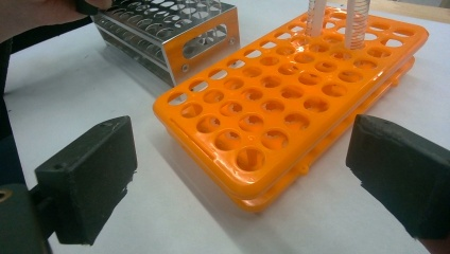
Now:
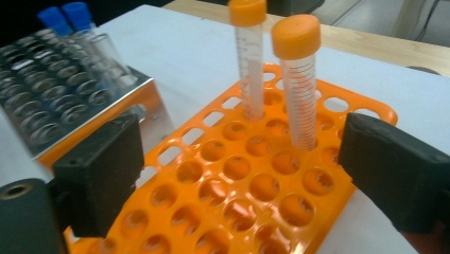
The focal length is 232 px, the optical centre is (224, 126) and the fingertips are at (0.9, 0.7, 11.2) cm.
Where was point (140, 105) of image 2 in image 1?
[224, 26]
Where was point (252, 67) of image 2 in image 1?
out of view
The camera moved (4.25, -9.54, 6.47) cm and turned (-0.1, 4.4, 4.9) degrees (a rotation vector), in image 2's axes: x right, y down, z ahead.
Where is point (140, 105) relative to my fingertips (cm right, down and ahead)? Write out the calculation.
Same point in image 1: (224, 26)
Lens distortion: small
Without the rotation = (224, 26) rotated by (0.1, -4.4, -4.9) degrees = (198, 26)
Disparity in y = 26 - 105 = -79 px
Pixels from centre = 26 - 126 = -100 px
Depth = (focal length · move down - pixels from centre · move ahead) / disparity = (232 · (-9.54) - (-100) · 6.47) / (-79) = (-2213.28 - (-647)) / (-79) = -1566.28 / (-79) = 19.8 cm
Right of the camera = (x - centre x) · depth / focal length = (140 - 224) · 19.8 / 232 = -7.2 cm
Down from the camera = (y - centre y) · depth / focal length = (105 - 126) · 19.8 / 232 = -1.8 cm
From the fingertips = (right, down, depth) - fingertips = (-7.2, -1.8, 19.8) - (0.9, 0.7, 11.2) = (-8.1, -2.5, 8.6) cm
Between the fingers? no
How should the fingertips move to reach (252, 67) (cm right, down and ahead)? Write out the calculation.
Same point in image 1: out of view, so can't triangulate
Estimated depth ≈ 14.8 cm
Right of the camera = (x - centre x) · depth / focal length = (252 - 224) · 14.8 / 232 = 1.8 cm
Down from the camera = (y - centre y) · depth / focal length = (67 - 126) · 14.8 / 232 = -3.8 cm
From the fingertips = (right, down, depth) - fingertips = (1.8, -3.8, 14.8) - (0.9, 0.7, 11.2) = (0.9, -4.5, 3.6) cm
Between the fingers? no
